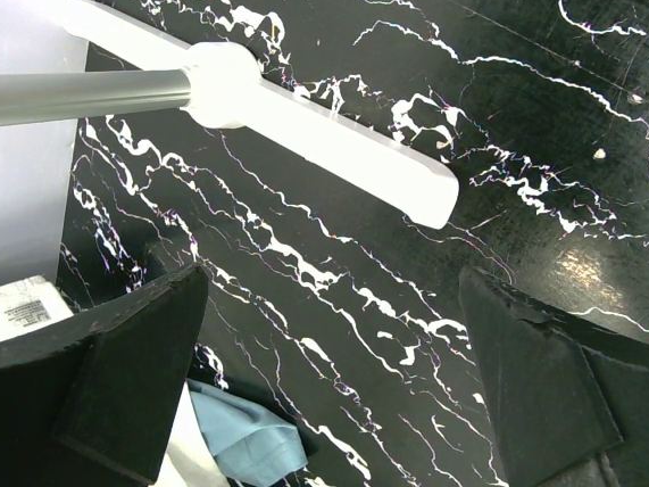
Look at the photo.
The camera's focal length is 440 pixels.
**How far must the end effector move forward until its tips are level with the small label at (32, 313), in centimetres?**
11.3 centimeters.

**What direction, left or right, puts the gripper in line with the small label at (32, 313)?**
Left.

